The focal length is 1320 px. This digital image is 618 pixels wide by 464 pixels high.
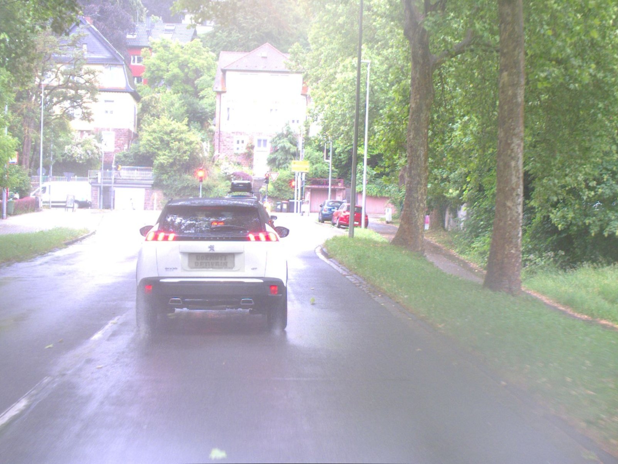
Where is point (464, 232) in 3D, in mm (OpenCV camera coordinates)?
(7734, 2, 65881)

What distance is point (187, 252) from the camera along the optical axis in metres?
14.5

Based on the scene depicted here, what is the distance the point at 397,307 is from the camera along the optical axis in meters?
19.0

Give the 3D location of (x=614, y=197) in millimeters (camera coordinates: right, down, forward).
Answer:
(10956, -1224, 47608)

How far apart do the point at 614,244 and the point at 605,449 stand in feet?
132

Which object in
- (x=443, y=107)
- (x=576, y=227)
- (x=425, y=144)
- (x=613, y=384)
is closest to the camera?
(x=613, y=384)

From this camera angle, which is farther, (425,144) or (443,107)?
(443,107)

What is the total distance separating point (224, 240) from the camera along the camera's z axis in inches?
571

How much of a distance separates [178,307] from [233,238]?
967 mm

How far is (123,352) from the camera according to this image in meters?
14.3

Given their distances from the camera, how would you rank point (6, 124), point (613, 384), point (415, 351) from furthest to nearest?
point (6, 124), point (415, 351), point (613, 384)

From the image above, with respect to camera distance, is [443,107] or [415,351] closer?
[415,351]

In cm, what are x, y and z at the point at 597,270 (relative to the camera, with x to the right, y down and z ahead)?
(986, 131, 4537)

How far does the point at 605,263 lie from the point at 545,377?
127 feet

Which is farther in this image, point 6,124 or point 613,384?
point 6,124

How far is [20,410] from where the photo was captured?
9.51 metres

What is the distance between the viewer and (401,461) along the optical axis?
7941 mm

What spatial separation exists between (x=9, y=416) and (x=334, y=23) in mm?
67632

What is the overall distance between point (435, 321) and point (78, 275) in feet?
15.9

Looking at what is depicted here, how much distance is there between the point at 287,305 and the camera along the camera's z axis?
1462 centimetres

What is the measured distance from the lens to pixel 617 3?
27.6 metres

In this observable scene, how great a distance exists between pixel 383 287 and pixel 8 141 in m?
31.3

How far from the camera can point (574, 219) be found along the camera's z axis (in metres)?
46.7
